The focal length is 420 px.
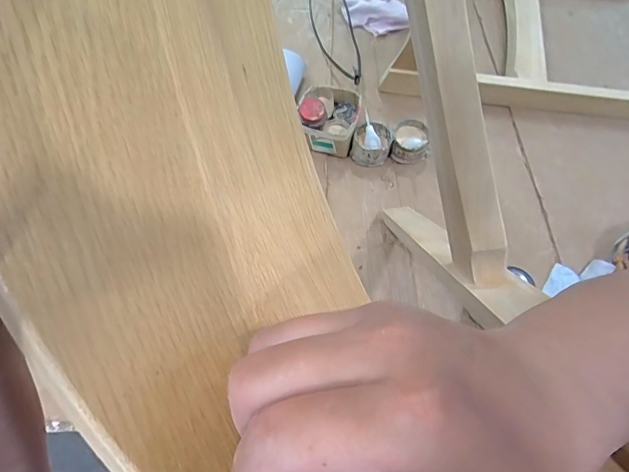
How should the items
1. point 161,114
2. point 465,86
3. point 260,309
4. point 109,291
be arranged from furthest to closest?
point 465,86
point 260,309
point 161,114
point 109,291

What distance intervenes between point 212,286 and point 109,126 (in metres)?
0.067

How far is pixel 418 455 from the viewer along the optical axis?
104 mm

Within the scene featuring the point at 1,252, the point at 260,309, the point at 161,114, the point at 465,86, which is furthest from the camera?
the point at 465,86

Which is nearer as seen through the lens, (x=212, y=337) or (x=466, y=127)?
(x=212, y=337)

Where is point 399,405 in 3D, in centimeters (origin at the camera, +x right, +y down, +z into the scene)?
(2.2, 4.4, 10.7)

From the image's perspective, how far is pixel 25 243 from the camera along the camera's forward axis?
0.368 feet

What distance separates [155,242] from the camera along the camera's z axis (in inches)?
5.75

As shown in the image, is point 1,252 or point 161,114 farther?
point 161,114

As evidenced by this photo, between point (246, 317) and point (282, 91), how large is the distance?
122 mm

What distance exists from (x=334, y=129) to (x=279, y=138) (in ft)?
2.419

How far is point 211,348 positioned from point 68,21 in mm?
117

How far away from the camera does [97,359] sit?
0.122 meters

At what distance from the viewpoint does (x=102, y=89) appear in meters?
0.136

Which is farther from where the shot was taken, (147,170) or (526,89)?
(526,89)

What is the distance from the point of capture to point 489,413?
0.114 metres

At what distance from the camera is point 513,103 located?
0.955m

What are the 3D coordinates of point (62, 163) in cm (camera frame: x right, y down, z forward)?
(-7.4, -2.1, 12.3)

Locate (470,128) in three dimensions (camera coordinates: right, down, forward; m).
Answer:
(0.147, -0.102, 0.394)

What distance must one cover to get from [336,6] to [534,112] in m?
0.613

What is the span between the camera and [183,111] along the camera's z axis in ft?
0.537

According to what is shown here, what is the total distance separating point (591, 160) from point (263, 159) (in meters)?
0.930

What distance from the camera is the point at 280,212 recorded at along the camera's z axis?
20.7 cm
